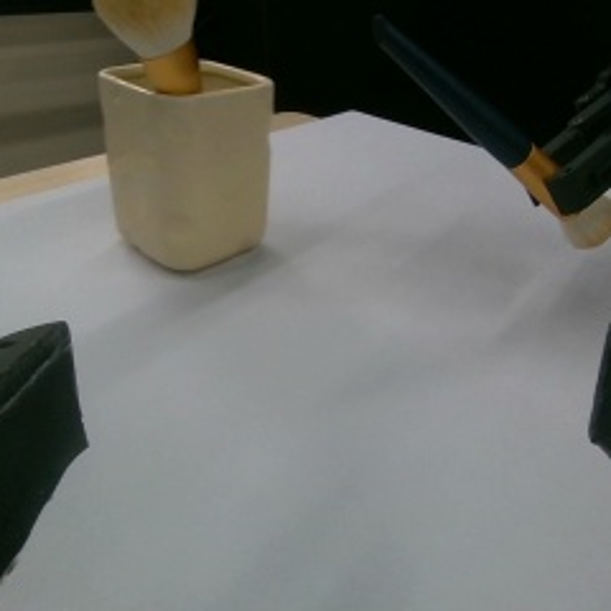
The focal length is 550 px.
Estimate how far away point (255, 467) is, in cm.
22.5
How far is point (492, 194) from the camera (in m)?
0.486
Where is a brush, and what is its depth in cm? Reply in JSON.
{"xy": [151, 24], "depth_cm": 24.2}
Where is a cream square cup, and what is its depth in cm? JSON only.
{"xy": [184, 141], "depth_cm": 29.2}
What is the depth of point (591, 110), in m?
0.300
